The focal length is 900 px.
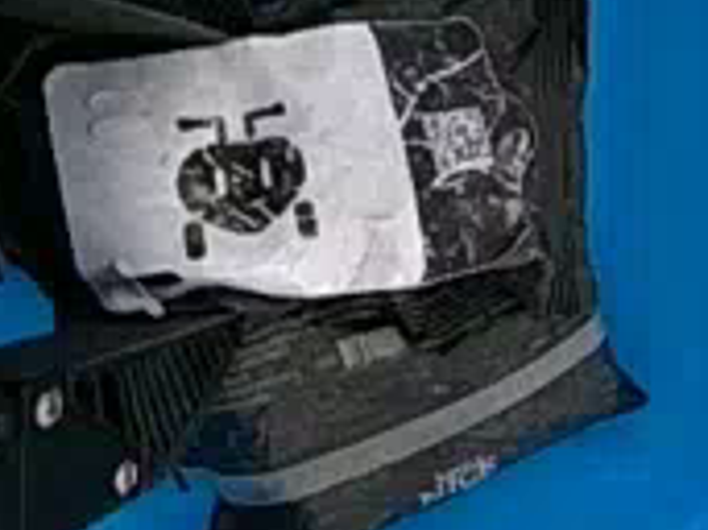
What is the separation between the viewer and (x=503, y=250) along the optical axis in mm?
207

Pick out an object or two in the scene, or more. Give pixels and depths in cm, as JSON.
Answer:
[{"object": "soft-looking black packet", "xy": [258, 171], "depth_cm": 18.4}]

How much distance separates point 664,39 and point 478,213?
7.1 cm

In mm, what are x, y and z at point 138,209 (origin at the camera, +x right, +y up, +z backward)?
(-40, 11, -185)

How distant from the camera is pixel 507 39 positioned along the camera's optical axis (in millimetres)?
201

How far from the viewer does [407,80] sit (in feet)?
0.621

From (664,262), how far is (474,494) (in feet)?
0.271

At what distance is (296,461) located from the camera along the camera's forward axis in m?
0.212

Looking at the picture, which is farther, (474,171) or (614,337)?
(614,337)

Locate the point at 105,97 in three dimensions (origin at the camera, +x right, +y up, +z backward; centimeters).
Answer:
(-4.6, 3.2, -18.0)

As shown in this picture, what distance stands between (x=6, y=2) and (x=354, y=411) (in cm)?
11.7

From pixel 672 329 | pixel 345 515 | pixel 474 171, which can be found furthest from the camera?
pixel 672 329

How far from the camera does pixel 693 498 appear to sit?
0.243 meters

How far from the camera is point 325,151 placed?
0.612ft

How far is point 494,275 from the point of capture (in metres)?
0.218

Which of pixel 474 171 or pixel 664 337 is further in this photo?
pixel 664 337

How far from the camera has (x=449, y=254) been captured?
200 mm

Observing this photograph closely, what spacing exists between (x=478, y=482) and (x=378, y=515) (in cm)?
3.9
